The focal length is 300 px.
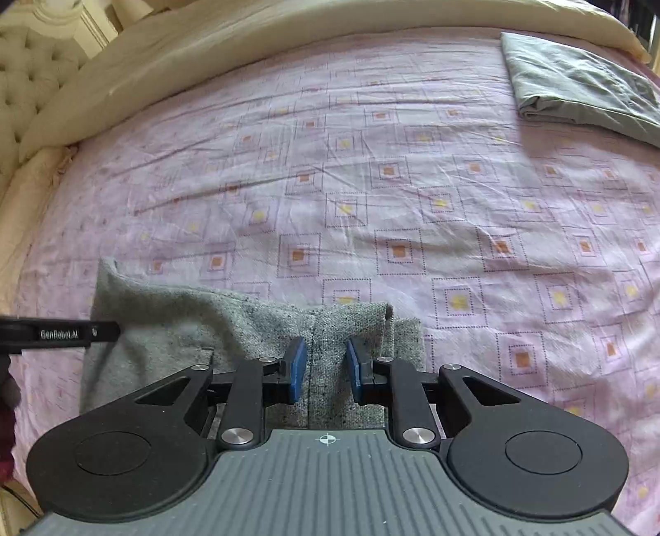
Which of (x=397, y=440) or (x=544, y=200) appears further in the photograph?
(x=544, y=200)

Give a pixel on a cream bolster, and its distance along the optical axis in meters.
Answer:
(186,54), 0.474 meters

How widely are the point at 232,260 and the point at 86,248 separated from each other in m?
0.296

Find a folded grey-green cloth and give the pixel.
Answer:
[578, 87]

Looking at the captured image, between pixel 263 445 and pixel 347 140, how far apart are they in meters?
0.305

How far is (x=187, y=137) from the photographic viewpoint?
0.402 metres

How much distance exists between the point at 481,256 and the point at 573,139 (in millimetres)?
203

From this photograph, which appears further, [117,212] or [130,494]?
[117,212]

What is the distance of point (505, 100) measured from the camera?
0.274 m

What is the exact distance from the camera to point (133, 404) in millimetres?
62

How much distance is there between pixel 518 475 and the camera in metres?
0.040

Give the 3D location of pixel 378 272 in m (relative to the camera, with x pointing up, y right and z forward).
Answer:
(0.003, 0.038, 0.231)

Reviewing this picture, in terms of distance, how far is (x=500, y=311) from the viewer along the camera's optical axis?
0.191 m

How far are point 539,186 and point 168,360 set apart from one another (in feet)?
1.088

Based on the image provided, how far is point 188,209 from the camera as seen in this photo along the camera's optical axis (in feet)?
1.053

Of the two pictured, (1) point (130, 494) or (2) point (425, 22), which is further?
(2) point (425, 22)

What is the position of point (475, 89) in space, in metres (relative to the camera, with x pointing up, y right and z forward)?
(0.229, 0.181, 0.294)

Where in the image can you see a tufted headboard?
[33,62]

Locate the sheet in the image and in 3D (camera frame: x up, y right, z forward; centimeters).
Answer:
[413, 186], at (8.0, 7.5, 25.7)

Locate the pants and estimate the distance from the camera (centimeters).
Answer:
(198, 322), 18.7 centimeters

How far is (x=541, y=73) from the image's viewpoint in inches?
9.82

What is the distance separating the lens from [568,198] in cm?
20.9
